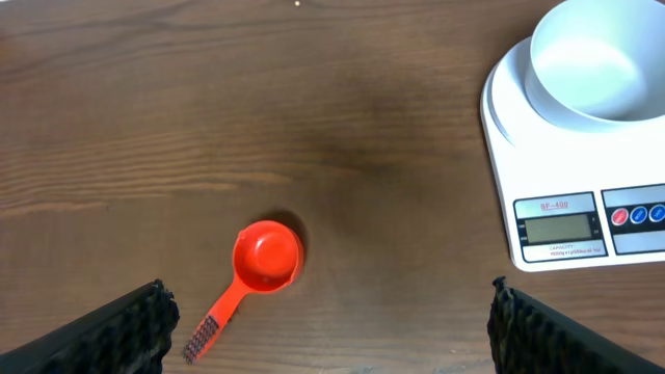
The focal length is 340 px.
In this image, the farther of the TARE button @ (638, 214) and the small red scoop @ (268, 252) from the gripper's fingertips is the TARE button.
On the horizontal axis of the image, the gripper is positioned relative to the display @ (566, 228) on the left.
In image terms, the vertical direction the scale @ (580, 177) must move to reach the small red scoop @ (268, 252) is down.
